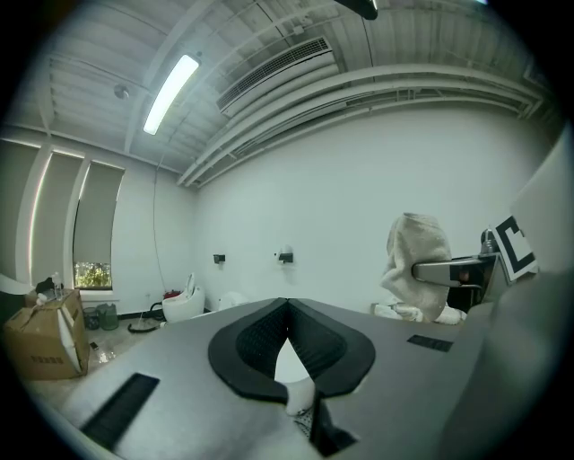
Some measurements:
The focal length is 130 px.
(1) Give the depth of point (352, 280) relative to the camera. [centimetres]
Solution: Point (352, 280) sits about 109.4 cm away.
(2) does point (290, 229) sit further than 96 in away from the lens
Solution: nope
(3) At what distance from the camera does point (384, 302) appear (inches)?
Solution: Around 32.9 in.
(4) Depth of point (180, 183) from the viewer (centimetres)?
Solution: Close to 228.9 cm.
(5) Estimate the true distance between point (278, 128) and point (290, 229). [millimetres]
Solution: Approximately 1328 mm.
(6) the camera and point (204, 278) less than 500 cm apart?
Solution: yep
